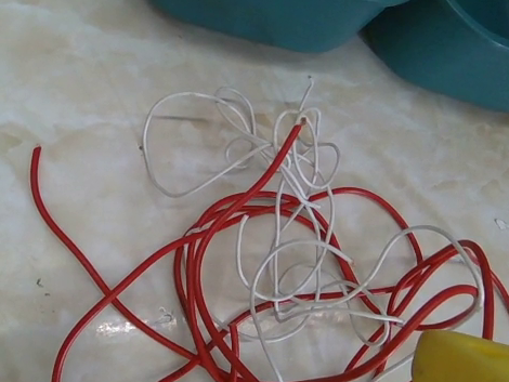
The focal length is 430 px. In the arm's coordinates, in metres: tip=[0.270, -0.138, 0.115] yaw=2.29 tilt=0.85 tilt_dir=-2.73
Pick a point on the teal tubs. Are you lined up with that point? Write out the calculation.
Teal tubs: pixel (282, 12)
Where the gripper would land, going straight down: (124, 346)
Error right in the picture ≈ 0.060 m
Error up in the picture ≈ 0.158 m
Picture right, in the arm's axes = (cos(yaw), sin(yaw)) = (cos(2.29), sin(2.29)) = (-0.659, 0.752)
Picture up, in the arm's axes = (-sin(yaw), cos(yaw)) = (-0.752, -0.659)
Move = error right × picture right + error up × picture up = 0.060 × (-0.659, 0.752) + 0.158 × (-0.752, -0.659) = (-0.158, -0.059) m
Target = tip + move = (0.270, -0.138) + (-0.158, -0.059) = (0.112, -0.197) m
Length of the move = √((-0.158)² + (-0.059)²) = 0.169 m
Lined up (within 0.02 m)? 0.169 ≥ 0.02, so no
